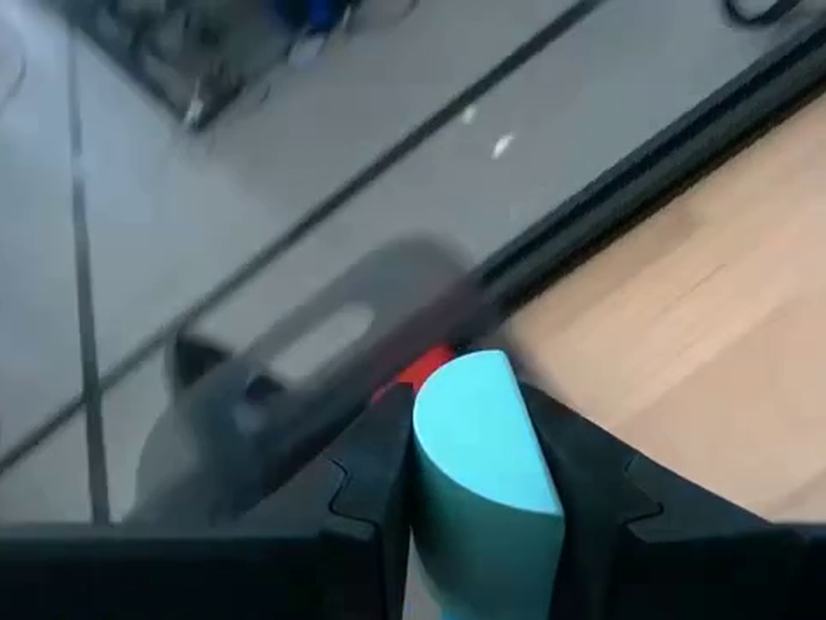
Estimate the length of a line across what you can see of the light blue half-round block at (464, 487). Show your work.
Real size ~ 2.0 cm
Endpoints: (414, 488), (553, 486)
Apparent size = sqrt((553 - 414)**2 + (488 - 486)**2) = 139 px
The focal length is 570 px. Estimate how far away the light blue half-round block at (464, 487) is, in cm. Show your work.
Depth = focal length * real size / apparent size = 570 * 2.0 / 139 = 8.2 cm
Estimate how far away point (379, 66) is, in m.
1.816
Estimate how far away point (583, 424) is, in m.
0.086
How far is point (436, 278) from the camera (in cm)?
19.5
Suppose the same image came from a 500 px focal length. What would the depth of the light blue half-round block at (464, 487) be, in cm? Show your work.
Depth = focal length * real size / apparent size = 500 * 2.0 / 139 = 7.2 cm
